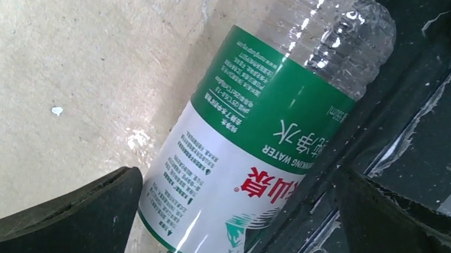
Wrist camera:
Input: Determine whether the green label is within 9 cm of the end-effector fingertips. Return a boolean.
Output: true
